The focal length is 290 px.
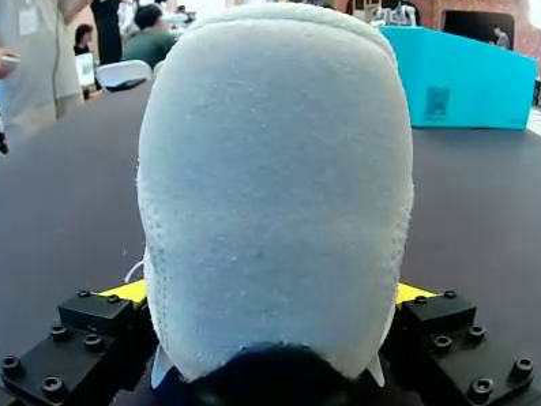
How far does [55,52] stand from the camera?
641 mm

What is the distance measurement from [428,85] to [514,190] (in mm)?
187

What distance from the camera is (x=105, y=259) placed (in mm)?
160

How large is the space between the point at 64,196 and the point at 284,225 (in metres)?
0.26

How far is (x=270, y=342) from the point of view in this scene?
54mm

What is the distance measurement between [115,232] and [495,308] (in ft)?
0.81

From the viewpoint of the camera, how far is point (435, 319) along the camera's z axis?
0.07 m

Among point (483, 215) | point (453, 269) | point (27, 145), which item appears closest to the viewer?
point (453, 269)

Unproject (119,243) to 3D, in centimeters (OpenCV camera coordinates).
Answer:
(-10.2, 2.9, 17.4)

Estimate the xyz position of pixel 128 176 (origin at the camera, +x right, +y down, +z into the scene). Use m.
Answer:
(-0.138, -0.024, 0.255)

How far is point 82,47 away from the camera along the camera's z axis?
2366 millimetres

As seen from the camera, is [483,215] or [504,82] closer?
[483,215]

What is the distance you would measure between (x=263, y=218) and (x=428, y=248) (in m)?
0.15

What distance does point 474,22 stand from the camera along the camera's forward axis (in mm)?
3912

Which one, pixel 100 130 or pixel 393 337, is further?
pixel 100 130

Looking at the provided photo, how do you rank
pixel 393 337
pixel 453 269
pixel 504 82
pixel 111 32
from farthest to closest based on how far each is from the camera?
pixel 111 32, pixel 504 82, pixel 453 269, pixel 393 337

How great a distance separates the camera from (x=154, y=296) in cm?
6.3

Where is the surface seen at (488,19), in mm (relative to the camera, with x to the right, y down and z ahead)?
(4468, -3535, 3619)

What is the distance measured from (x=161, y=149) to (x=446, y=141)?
0.37 metres

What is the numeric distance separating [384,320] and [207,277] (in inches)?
1.70

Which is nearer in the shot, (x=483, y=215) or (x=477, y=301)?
(x=477, y=301)

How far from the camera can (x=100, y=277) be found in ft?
0.48

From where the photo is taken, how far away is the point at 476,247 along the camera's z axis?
0.16 meters
